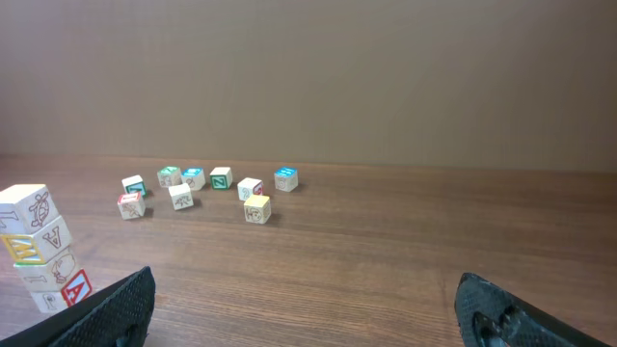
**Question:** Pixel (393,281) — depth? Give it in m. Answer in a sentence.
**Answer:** The range from the camera to pixel (393,281) is 0.344 m.

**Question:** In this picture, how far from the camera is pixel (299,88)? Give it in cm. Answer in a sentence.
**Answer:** The z-distance from the camera to pixel (299,88) is 59.1 cm.

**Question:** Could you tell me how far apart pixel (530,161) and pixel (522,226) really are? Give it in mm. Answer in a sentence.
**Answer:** Taking depth into account, pixel (530,161) and pixel (522,226) are 209 mm apart.

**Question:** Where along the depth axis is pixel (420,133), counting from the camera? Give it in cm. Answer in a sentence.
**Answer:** The z-distance from the camera to pixel (420,133) is 58.4 cm.

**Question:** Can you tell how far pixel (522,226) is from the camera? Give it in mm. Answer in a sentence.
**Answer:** In camera coordinates, pixel (522,226) has a depth of 422 mm.

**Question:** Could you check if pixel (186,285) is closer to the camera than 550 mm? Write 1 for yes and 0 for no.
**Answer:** 1

